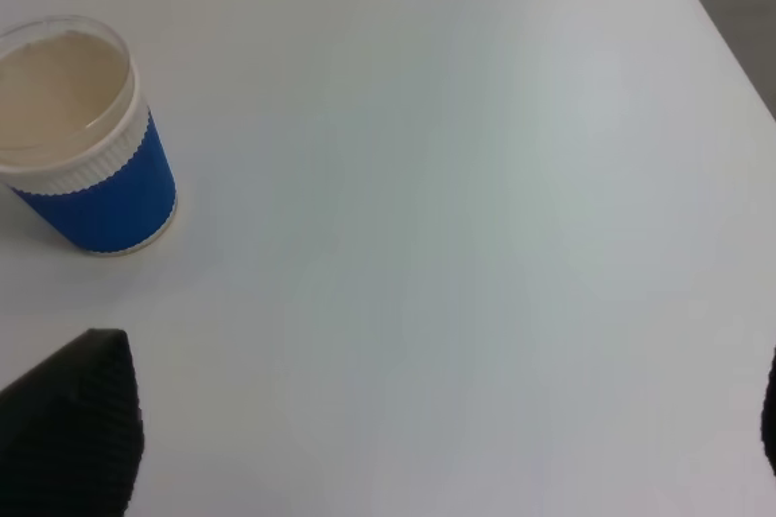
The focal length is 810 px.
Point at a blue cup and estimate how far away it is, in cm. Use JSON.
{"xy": [85, 140], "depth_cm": 33.4}
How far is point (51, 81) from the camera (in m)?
0.367
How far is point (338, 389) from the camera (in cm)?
36.3
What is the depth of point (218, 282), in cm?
39.8
